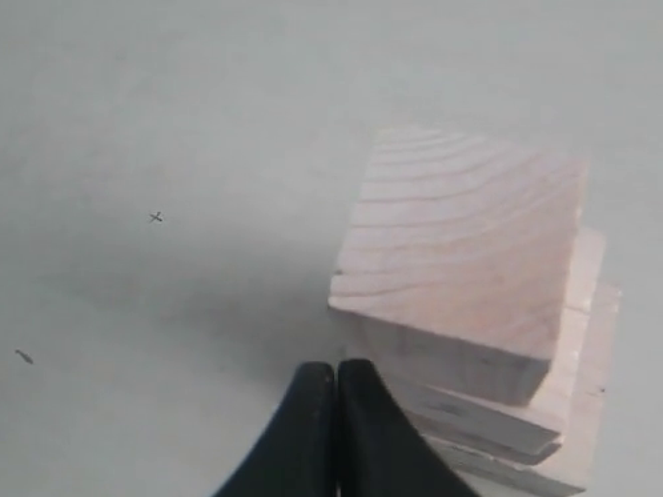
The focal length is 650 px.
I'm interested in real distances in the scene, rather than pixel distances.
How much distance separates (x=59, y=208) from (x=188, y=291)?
0.11 metres

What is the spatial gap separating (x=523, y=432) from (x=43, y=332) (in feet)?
1.00

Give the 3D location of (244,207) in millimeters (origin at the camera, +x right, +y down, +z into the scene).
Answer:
(-52, -24, 387)

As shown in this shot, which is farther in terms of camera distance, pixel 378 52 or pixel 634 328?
pixel 378 52

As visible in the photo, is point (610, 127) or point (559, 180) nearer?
point (559, 180)

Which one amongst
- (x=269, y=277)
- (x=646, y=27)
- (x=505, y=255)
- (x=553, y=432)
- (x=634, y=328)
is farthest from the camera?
(x=646, y=27)

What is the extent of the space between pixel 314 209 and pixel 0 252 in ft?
0.64

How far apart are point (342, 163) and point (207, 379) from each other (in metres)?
0.14

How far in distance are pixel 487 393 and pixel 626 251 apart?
0.24 meters

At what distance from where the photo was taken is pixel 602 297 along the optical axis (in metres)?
0.26

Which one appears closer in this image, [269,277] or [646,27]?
[269,277]

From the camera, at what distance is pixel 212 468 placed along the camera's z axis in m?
0.33

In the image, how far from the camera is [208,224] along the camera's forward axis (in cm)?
38.7

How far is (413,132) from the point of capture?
0.408ft

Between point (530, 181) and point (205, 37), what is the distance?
14.72 inches

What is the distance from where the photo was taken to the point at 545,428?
0.14 meters

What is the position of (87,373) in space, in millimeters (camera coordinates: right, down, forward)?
(-133, 68, 362)

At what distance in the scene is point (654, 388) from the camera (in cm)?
31.5

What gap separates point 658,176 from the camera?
0.35 metres

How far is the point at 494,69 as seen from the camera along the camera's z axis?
0.40 metres

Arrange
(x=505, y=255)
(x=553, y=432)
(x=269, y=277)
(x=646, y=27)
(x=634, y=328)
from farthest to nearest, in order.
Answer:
(x=646, y=27), (x=269, y=277), (x=634, y=328), (x=553, y=432), (x=505, y=255)

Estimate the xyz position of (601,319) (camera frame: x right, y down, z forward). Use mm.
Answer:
(102, 27, 253)

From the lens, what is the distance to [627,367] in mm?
320
